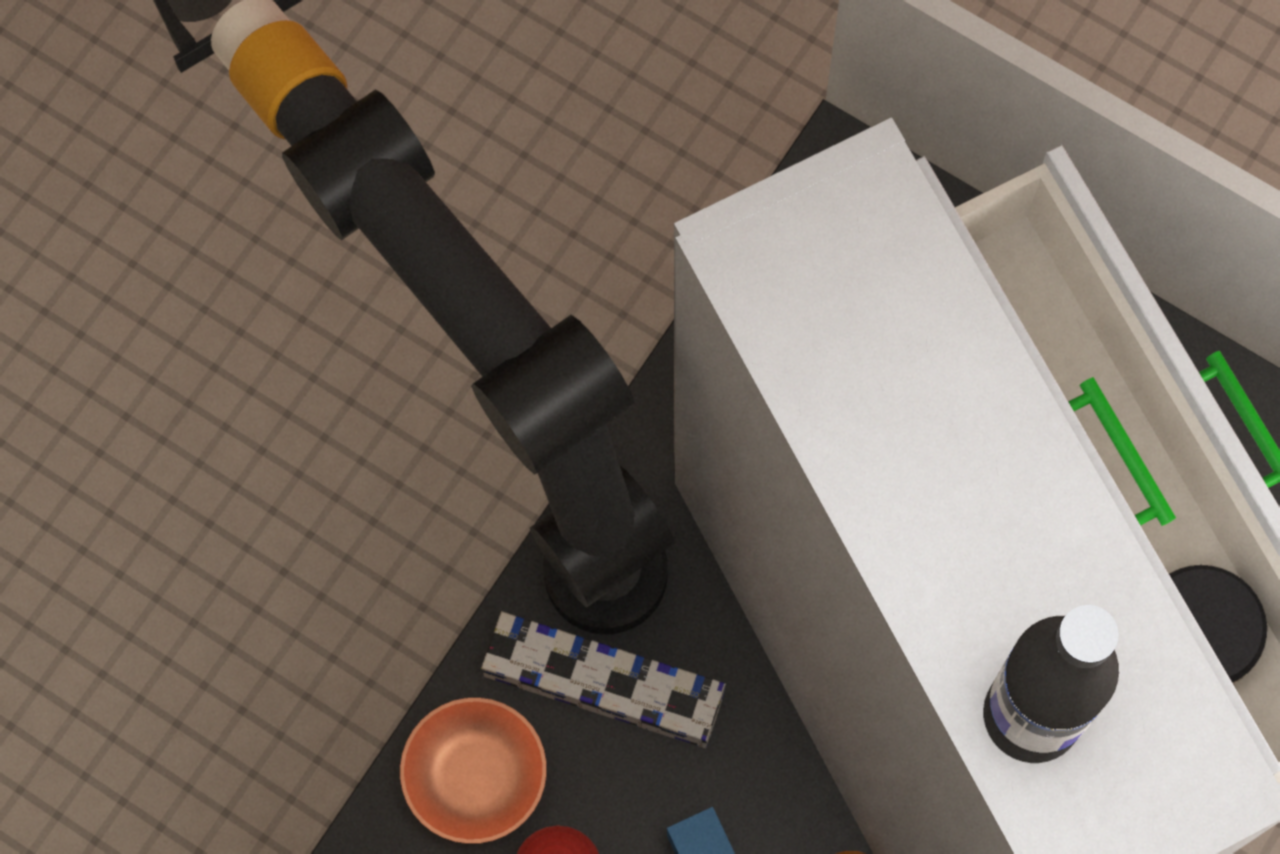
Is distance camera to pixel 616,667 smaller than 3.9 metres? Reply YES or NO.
YES.
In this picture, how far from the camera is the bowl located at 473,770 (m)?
2.2 metres.
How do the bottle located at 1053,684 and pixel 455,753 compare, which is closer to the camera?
The bottle located at 1053,684.
